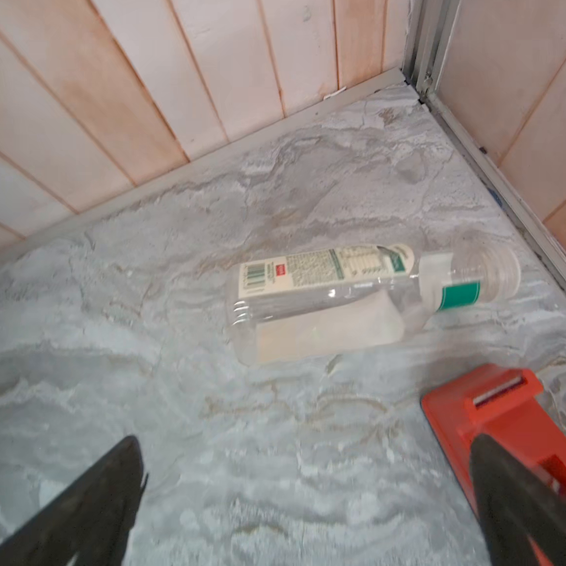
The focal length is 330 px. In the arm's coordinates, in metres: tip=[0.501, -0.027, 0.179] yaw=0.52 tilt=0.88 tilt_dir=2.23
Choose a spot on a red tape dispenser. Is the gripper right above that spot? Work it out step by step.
Red tape dispenser: at (486, 403)
Spot straight below the gripper: (335, 428)
Offset right in the picture ≈ 0.086 m
Offset up in the picture ≈ 0.014 m
Picture right, in the arm's axes = (cos(yaw), sin(yaw)) = (cos(0.52), sin(0.52)) = (0.868, 0.497)
Picture up, in the arm's axes = (-sin(yaw), cos(yaw)) = (-0.497, 0.868)
Move = offset right * picture right + offset up * picture up = 0.086 * (0.868, 0.497) + 0.014 * (-0.497, 0.868) = (0.068, 0.055) m
New position = tip + move = (0.501, -0.027) + (0.068, 0.055) = (0.569, 0.028) m
Length of the move = sqrt(0.068^2 + 0.055^2) = 0.087 m
Lined up (within 0.02 m)? 0.087 >= 0.02, so no
